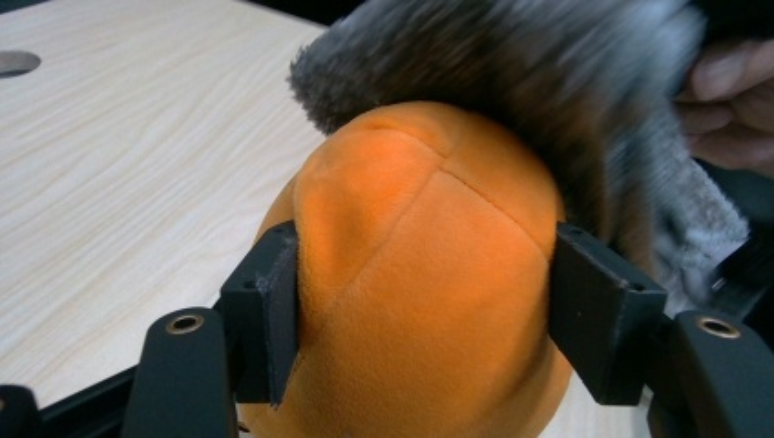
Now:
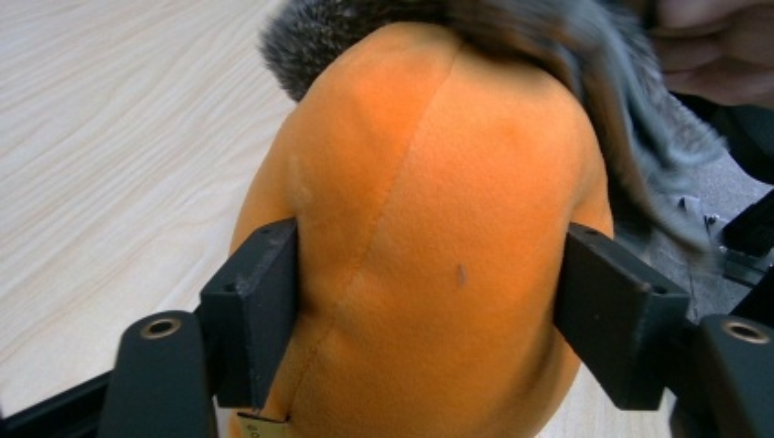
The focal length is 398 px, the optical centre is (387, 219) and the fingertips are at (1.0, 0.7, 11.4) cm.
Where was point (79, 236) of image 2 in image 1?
[114, 262]
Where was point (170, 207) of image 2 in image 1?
[195, 238]
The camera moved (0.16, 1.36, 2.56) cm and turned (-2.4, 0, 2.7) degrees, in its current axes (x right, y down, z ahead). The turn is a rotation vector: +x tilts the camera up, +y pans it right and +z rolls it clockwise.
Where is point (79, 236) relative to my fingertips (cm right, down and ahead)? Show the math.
In image 1: (114, 262)
Lens distortion: small
Without the rotation = (114, 262) rotated by (2.4, 0, -2.7) degrees = (117, 258)
Shift in x = 117 - 79 = 38 px
Pixels from centre = 117 - 387 = -270 px
Depth = (focal length * move right - pixels from centre * move ahead) / shift = (398 * 0.16 - (-270) * 2.56) / 38 = (63.68 - (-691.2)) / 38 = 754.88 / 38 = 19.9 cm
Right of the camera ~ -15.6 cm
Down from the camera ~ 0.9 cm
From the fingertips = (right, down, depth) - fingertips = (-15.6, 0.9, 19.9) - (1.0, 0.7, 11.4) = (-16.6, 0.2, 8.5) cm
Between the fingers? no
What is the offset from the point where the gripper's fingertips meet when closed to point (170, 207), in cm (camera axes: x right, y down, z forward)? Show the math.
In image 1: (195, 238)
Lens distortion: small
Without the rotation = (195, 238) rotated by (2.4, 0, -2.7) degrees = (196, 230)
Shift in x = 196 - 170 = 26 px
Pixels from centre = 196 - 387 = -191 px
Depth = (focal length * move right - pixels from centre * move ahead) / shift = (398 * 0.16 - (-191) * 2.56) / 26 = (63.68 - (-488.96)) / 26 = 552.64 / 26 = 21.3 cm
Right of the camera = (x - centre x) * depth / focal length = (170 - 387) * 21.3 / 398 = -11.6 cm
Down from the camera = (y - centre y) * depth / focal length = (207 - 219) * 21.3 / 398 = -0.6 cm
From the fingertips = (right, down, depth) - fingertips = (-11.6, -0.6, 21.3) - (1.0, 0.7, 11.4) = (-12.6, -1.3, 9.9) cm
Between the fingers? no
